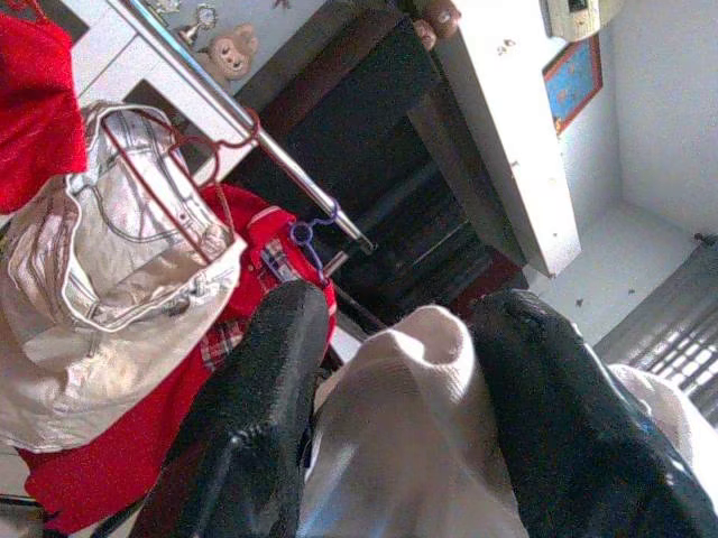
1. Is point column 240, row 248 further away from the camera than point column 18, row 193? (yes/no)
yes
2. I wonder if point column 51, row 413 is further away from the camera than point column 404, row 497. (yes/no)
yes
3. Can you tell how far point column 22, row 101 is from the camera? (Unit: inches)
18.0 inches
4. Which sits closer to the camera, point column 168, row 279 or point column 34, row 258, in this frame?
point column 34, row 258
